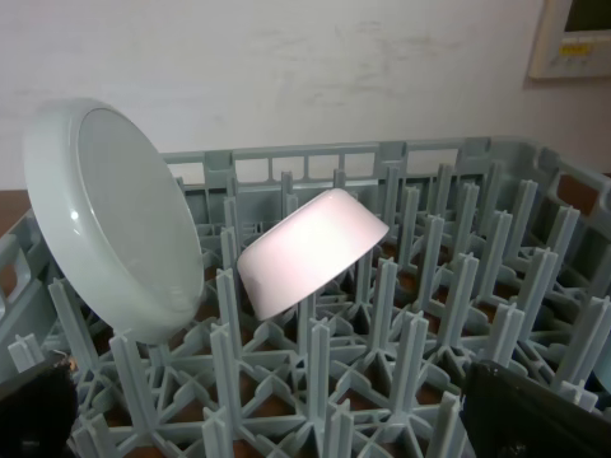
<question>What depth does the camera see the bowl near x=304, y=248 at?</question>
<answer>26.7 cm</answer>
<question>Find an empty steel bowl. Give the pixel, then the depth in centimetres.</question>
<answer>I don't see an empty steel bowl.</answer>
